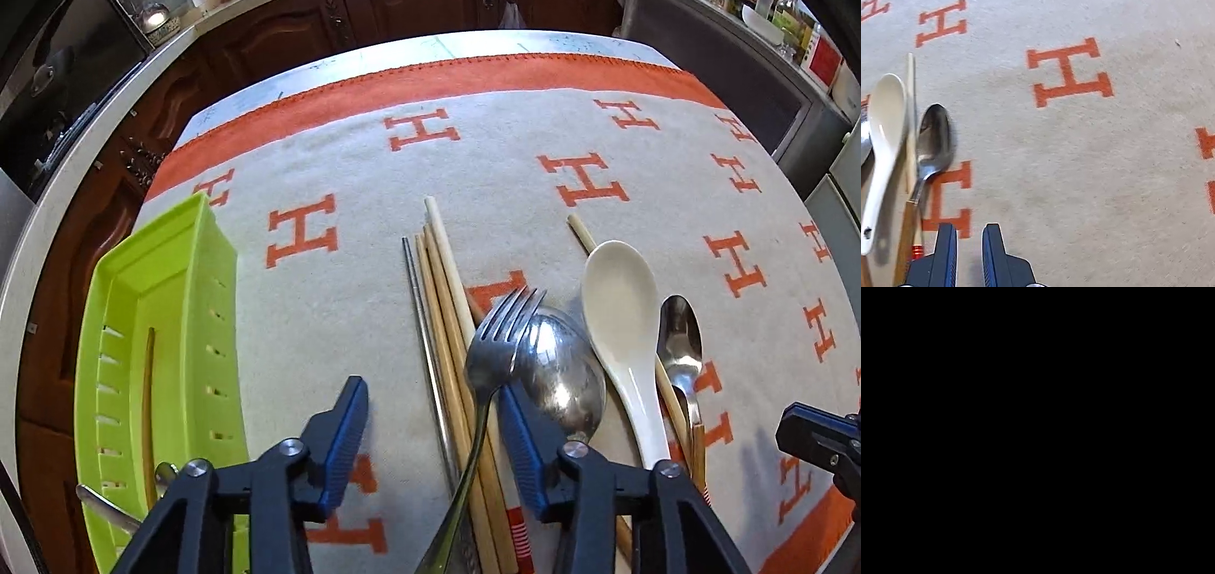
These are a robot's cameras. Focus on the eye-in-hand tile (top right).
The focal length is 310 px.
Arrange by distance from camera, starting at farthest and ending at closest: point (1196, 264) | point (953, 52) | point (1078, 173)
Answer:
point (953, 52)
point (1078, 173)
point (1196, 264)

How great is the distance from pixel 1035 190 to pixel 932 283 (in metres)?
0.086

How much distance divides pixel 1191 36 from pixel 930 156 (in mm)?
184

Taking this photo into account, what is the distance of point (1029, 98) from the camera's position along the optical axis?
0.182 metres

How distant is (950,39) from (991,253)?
0.177 metres

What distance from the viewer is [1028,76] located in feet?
0.616

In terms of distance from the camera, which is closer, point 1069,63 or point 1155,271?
point 1155,271

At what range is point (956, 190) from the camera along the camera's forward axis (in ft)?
0.555

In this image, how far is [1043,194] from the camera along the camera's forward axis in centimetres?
15.7

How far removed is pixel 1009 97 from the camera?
0.185 meters

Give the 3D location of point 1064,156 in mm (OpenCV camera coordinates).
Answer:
(14, 7, 163)

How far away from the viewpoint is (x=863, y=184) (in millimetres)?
186

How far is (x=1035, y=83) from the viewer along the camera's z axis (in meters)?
0.185

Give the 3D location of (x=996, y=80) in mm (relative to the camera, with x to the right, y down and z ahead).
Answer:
(-26, -41, 193)

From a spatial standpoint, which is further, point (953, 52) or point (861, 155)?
point (953, 52)

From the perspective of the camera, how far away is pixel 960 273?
0.489 ft

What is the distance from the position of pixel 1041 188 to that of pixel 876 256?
113 millimetres

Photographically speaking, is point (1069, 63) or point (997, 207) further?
point (1069, 63)

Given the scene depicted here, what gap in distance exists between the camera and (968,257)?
0.499 feet

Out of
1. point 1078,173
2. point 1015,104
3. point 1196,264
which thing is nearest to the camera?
point 1196,264

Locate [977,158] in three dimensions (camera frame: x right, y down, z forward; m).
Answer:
(-0.035, 0.009, 0.174)

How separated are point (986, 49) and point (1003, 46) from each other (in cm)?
1.3

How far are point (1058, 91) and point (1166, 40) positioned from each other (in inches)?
3.18
